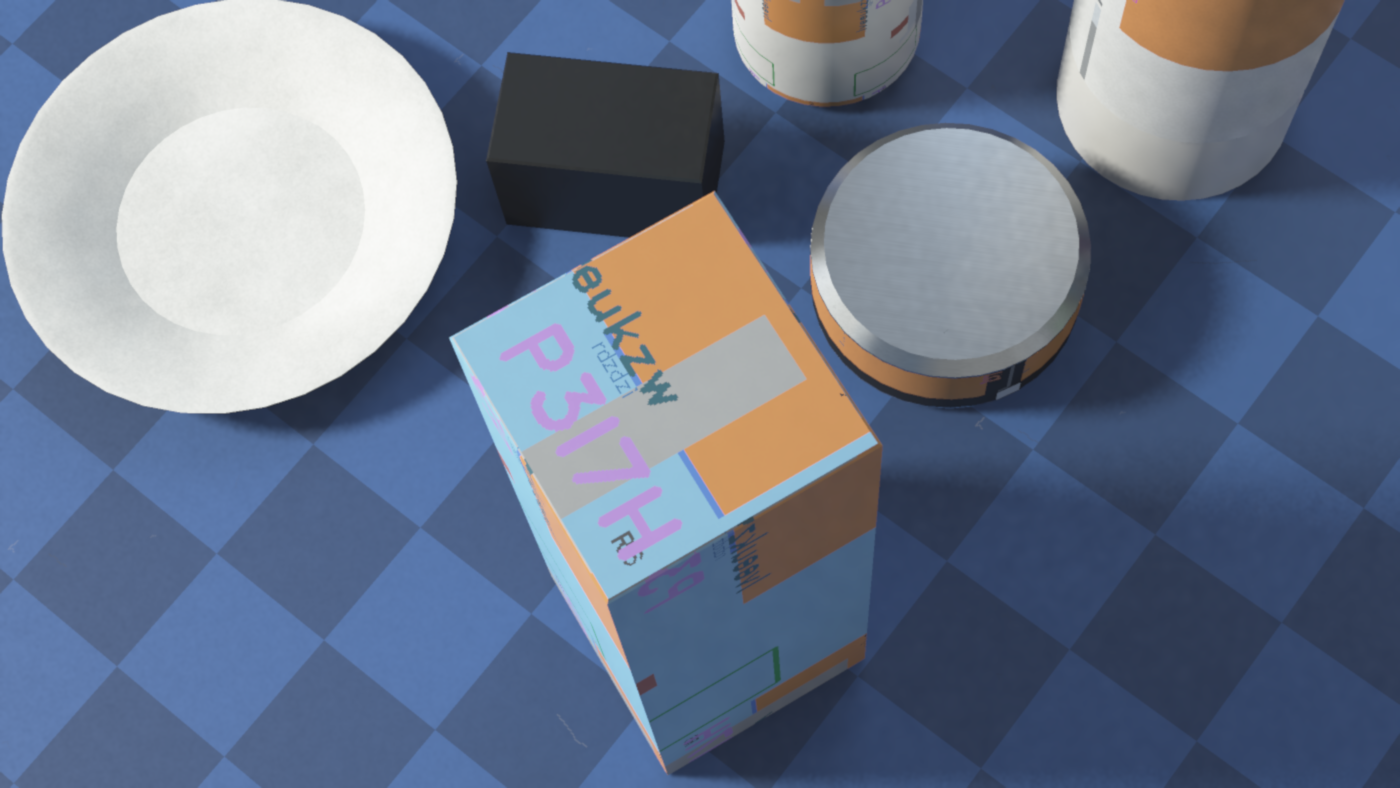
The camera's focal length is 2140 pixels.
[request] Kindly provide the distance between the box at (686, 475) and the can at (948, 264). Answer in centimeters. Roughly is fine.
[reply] 21
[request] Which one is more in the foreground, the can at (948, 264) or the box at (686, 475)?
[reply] box
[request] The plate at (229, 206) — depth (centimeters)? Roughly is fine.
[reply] 70
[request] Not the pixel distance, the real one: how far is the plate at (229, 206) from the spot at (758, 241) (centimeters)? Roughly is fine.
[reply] 17
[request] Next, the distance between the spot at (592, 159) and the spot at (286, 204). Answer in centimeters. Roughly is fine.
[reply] 11
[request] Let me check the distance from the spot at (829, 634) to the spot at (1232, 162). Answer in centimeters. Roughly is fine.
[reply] 21
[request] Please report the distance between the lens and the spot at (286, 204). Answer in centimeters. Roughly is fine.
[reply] 70
